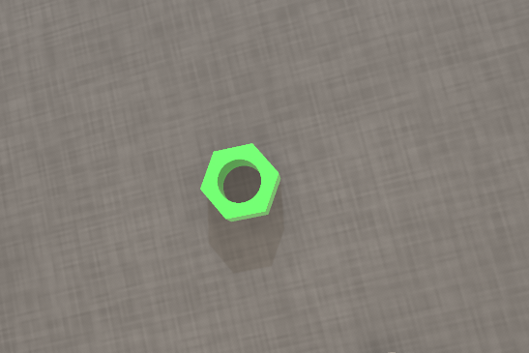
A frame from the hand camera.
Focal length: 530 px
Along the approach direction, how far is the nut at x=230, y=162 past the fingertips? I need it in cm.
approx. 11.8cm
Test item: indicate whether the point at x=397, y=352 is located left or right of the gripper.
right
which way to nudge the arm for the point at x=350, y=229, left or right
right
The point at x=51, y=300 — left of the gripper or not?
yes
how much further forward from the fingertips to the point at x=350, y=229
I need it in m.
approx. 0.110m
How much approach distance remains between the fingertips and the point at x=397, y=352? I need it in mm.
approx. 86mm
